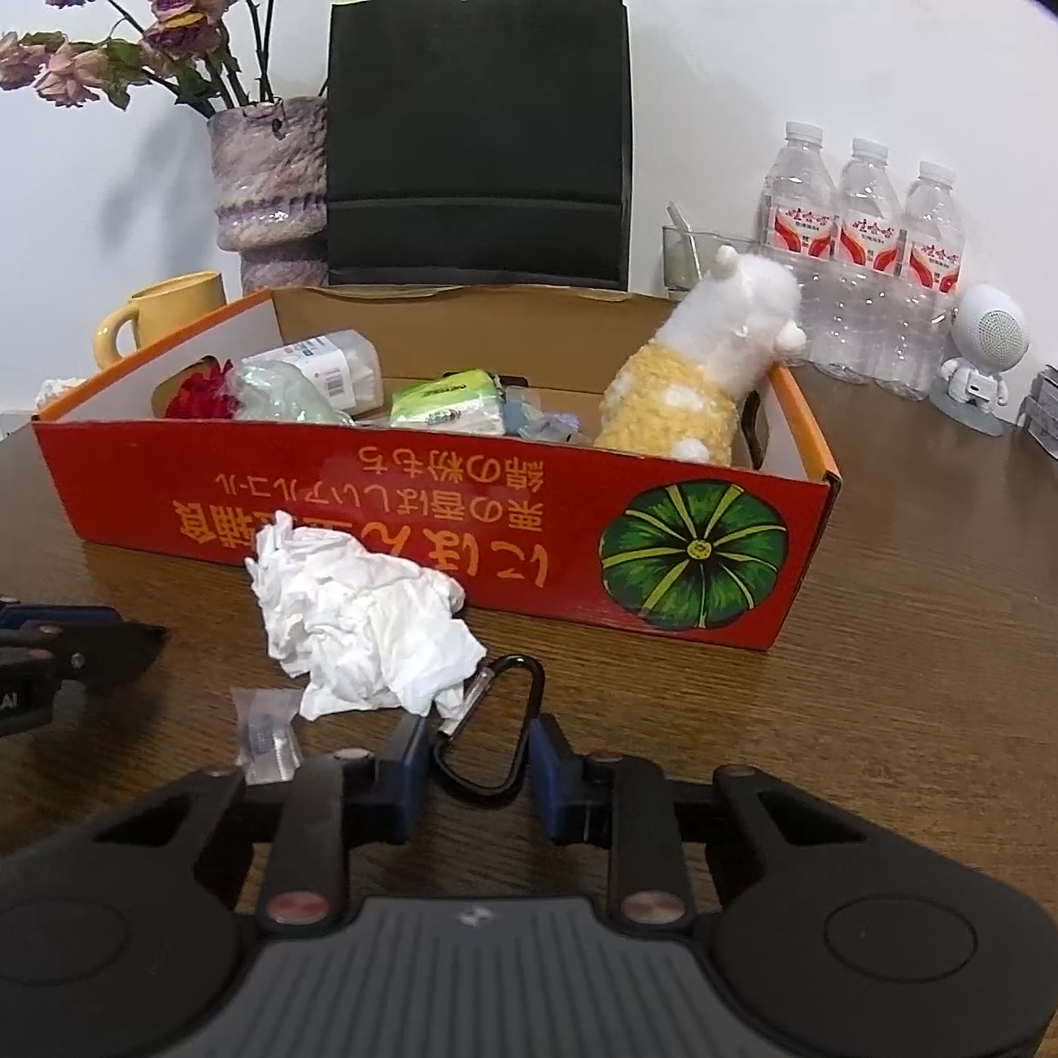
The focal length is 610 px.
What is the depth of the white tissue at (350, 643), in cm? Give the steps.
Physical span ≈ 5.6 cm
Opposite edges: (321, 716), (387, 555)
Span in the image = √((387 − 321)² + (716 − 555)²) = 174 px
Distance = focal length × physical span ÷ span in the image = 610 × 5.6 ÷ 174 = 19.6 cm
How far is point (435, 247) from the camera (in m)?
0.450
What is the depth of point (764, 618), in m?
0.191
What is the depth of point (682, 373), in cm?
24.4
